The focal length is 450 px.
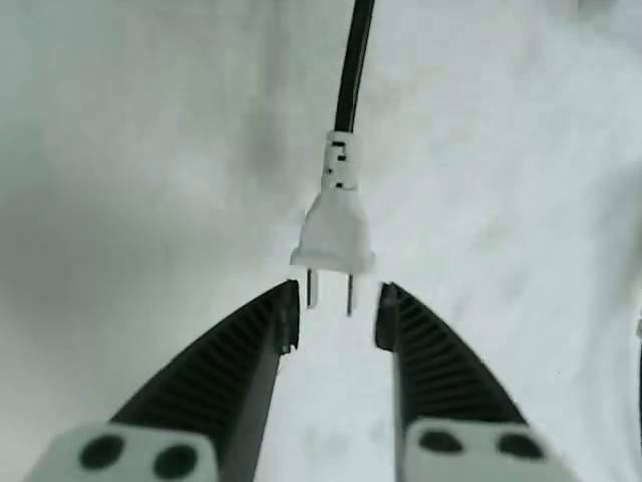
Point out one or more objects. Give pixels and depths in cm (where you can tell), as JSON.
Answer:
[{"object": "counter", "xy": [121, 151], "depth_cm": 14.8}, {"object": "white two-prong plug", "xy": [333, 229]}]

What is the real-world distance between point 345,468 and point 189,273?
0.104m

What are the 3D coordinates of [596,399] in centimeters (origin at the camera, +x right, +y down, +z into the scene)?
(10.7, 6.3, 18.2)

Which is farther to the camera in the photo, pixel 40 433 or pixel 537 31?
pixel 40 433

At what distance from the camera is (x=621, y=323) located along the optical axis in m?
0.172

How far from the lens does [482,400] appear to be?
0.087 meters

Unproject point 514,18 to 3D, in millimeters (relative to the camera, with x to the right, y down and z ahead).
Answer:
(56, -68, 138)

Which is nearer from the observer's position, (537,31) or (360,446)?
(537,31)

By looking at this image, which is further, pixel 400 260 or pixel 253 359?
pixel 400 260

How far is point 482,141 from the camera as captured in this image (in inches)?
5.89

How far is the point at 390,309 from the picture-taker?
0.391 feet

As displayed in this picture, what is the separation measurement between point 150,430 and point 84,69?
11.5 centimetres

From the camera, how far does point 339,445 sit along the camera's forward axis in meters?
0.186

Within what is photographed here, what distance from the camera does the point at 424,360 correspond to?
99 millimetres

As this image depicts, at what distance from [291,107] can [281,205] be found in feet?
0.105

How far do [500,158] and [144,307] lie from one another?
13.5 cm

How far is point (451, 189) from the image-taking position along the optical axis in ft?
0.506

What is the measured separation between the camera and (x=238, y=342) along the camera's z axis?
0.106 m
